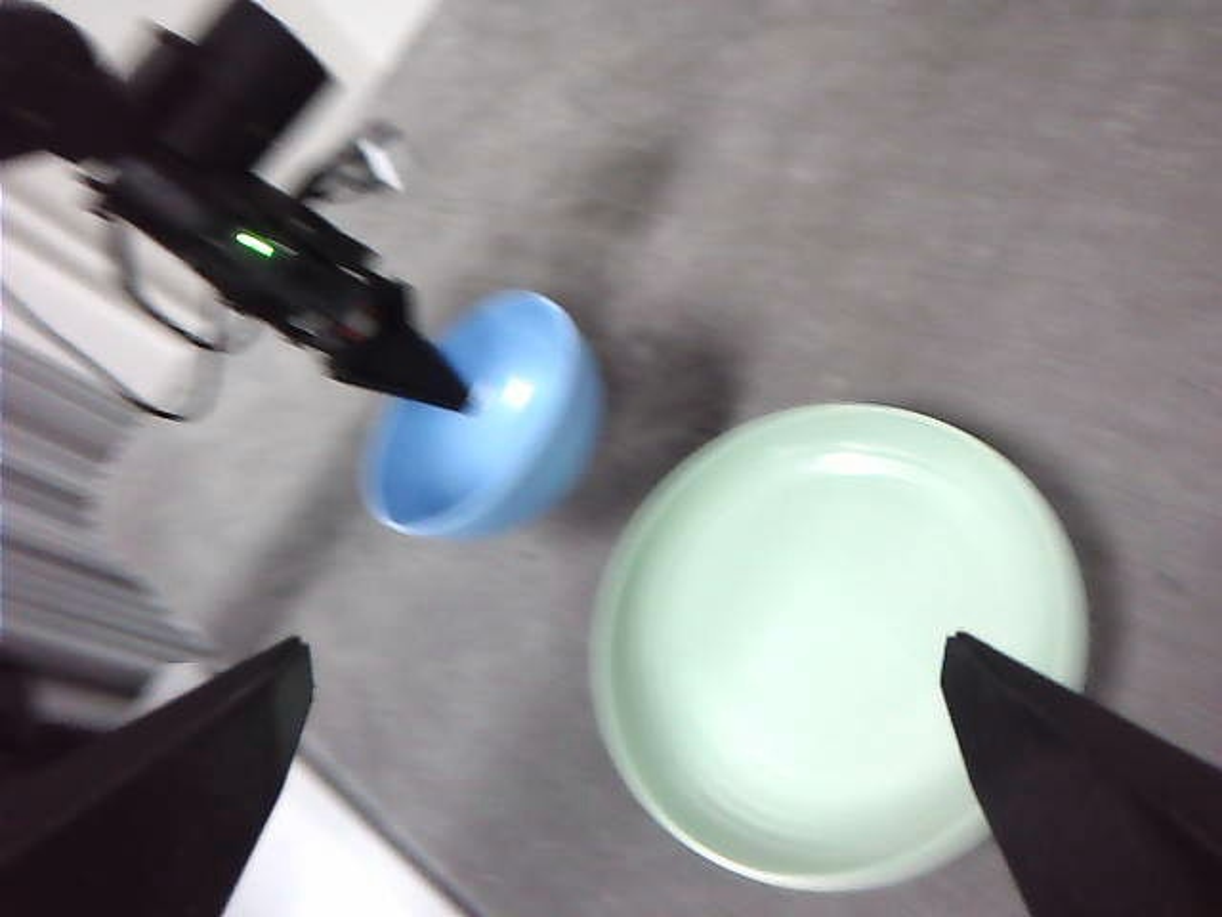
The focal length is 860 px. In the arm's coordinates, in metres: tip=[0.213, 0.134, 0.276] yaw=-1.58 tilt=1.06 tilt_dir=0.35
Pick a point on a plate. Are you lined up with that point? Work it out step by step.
Plate: at (841, 633)
Going straight down, the gripper lands at: (1007, 881)
Gap right in the picture: about -0.044 m
Gap up in the picture: about 0.097 m
Picture right, in the arm's axes = (cos(yaw), sin(yaw)) = (cos(-1.58), sin(-1.58)) = (-0.009, -1.000)
Picture up, in the arm's axes = (-sin(yaw), cos(yaw)) = (1.000, -0.009)
Move = gap right * picture right + gap up * picture up = -0.044 * (-0.009, -1.000) + 0.097 * (1.000, -0.009) = (0.097, 0.043) m
Target = tip + move = (0.213, 0.134) + (0.097, 0.043) = (0.310, 0.177) m
Length of the move = sqrt(0.097^2 + 0.043^2) = 0.106 m
Lined up (within 0.02 m)? 0.106 >= 0.02, so no
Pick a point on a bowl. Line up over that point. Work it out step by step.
Bowl: at (480, 430)
Going straight down, the gripper lands at: (1007, 881)
Gap right in the picture: about -0.220 m
Gap up in the picture: about 0.237 m
Picture right, in the arm's axes = (cos(yaw), sin(yaw)) = (cos(-1.58), sin(-1.58)) = (-0.009, -1.000)
Picture up, in the arm's axes = (-sin(yaw), cos(yaw)) = (1.000, -0.009)
Move = gap right * picture right + gap up * picture up = -0.220 * (-0.009, -1.000) + 0.237 * (1.000, -0.009) = (0.239, 0.218) m
Target = tip + move = (0.213, 0.134) + (0.239, 0.218) = (0.452, 0.352) m
Length of the move = sqrt(0.239^2 + 0.218^2) = 0.323 m
Already lined up (within 0.02 m)? 0.323 >= 0.02, so no
